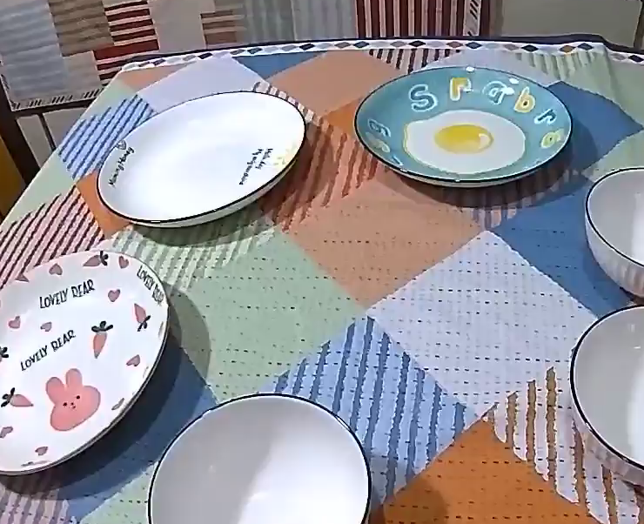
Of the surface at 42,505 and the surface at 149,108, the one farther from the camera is the surface at 149,108.
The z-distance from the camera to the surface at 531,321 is 17 inches.
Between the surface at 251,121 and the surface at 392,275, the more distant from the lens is the surface at 251,121.
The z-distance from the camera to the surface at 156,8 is 60 inches.
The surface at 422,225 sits 21 inches from the camera.
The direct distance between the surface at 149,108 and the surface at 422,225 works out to 16 inches.
